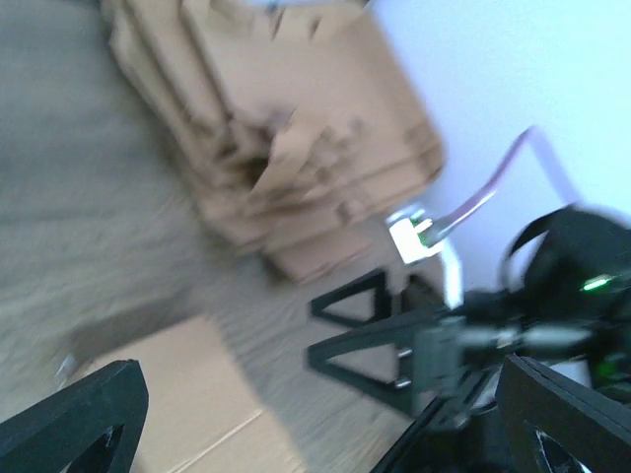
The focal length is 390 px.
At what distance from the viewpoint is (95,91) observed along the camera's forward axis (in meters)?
0.462

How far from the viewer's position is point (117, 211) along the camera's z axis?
16.40 inches

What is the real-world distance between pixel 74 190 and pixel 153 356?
0.206 m

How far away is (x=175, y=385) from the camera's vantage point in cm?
30.8

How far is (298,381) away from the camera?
0.468 m

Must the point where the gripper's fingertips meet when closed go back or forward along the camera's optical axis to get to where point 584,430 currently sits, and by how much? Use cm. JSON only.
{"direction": "back", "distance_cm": 3.0}

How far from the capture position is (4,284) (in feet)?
1.069

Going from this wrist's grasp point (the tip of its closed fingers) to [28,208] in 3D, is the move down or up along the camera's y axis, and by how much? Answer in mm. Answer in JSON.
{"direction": "up", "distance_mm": 65}

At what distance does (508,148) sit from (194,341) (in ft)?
2.030

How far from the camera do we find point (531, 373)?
0.080 metres

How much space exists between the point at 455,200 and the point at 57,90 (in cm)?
66.4

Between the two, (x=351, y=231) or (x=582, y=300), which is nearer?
(x=582, y=300)

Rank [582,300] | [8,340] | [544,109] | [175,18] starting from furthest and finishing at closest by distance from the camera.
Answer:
[544,109] > [175,18] > [8,340] > [582,300]

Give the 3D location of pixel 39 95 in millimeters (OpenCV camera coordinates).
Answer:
(-305, -158, 417)

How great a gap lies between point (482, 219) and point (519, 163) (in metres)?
0.121

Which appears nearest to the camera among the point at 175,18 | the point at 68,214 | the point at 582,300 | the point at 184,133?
the point at 582,300

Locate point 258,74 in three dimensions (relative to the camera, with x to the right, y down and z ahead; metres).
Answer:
(-0.098, -0.267, 0.620)

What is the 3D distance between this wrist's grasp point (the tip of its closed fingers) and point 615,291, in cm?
22.7

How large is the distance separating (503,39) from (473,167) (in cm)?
21.9

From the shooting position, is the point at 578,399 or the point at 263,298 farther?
the point at 263,298

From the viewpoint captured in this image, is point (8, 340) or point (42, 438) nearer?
point (42, 438)

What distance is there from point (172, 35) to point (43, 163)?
0.254 meters

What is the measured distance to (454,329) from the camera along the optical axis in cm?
25.1

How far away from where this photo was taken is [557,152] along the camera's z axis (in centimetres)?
63.7

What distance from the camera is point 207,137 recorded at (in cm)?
48.3

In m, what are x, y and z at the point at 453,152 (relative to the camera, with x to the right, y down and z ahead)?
(0.260, -0.171, 0.749)

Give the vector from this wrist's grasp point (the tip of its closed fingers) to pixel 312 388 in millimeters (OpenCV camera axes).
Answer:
(-10, 149, 381)
